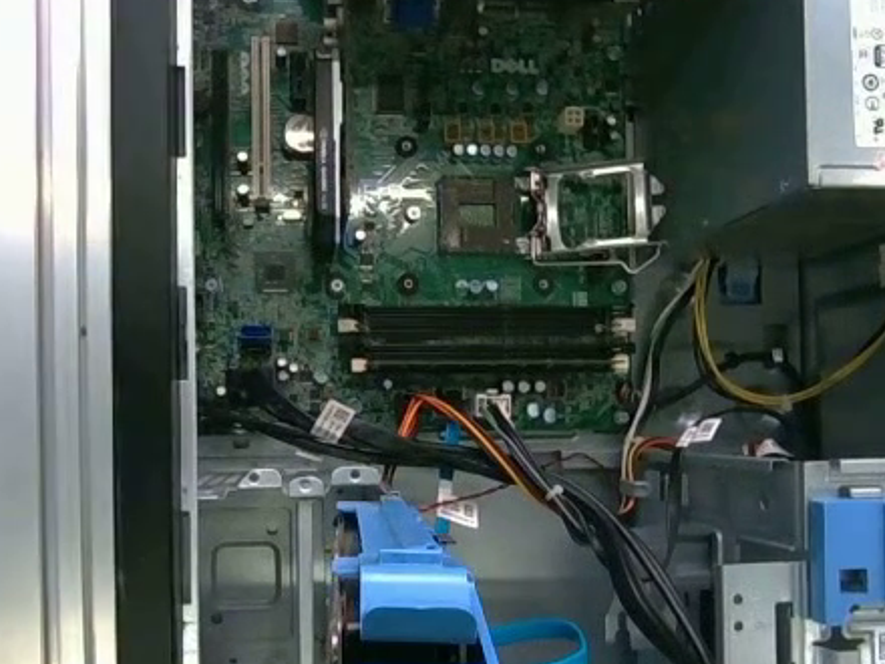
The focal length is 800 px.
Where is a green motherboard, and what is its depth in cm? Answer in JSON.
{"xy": [375, 304], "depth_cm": 43.0}
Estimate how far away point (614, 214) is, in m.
0.441
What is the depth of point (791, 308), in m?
0.460
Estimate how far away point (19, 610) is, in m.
0.431
